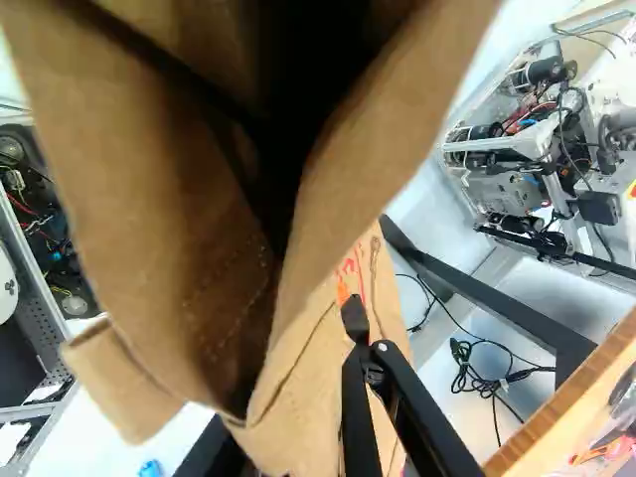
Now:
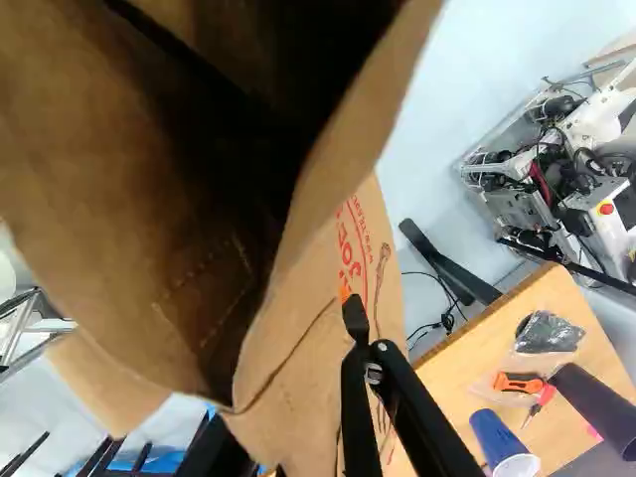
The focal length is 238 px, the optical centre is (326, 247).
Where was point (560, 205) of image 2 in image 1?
[580, 187]
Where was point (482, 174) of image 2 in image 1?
[467, 153]
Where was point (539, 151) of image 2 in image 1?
[561, 119]
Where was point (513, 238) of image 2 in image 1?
[493, 226]
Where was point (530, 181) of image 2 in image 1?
[549, 159]
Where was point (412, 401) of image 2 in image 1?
on the gripper
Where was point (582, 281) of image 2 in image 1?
[581, 270]
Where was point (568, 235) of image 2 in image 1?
[582, 222]
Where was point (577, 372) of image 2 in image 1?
out of view
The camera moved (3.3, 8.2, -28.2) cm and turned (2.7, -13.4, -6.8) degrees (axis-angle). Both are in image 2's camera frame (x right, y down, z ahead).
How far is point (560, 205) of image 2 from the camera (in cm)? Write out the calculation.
In image 1: (580, 187)
Lens distortion: too large to triangulate
Depth by eye ≈ 68.4 cm
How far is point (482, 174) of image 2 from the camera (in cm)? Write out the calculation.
In image 1: (467, 153)
Lens distortion: small
Without the rotation = (467, 153) rotated by (-2.7, 13.4, 6.8) degrees = (565, 172)
Parallax in x = 565 - 482 = 83 px
Pixels from centre = 565 - 326 = 239 px
Depth = (focal length * move right - pixels from centre * move ahead) / parallax = (238 * 3.3 - 239 * (-28.2)) / 83 = (785.4 - (-6739.8)) / 83 = 7525.2 / 83 = 90.7 cm
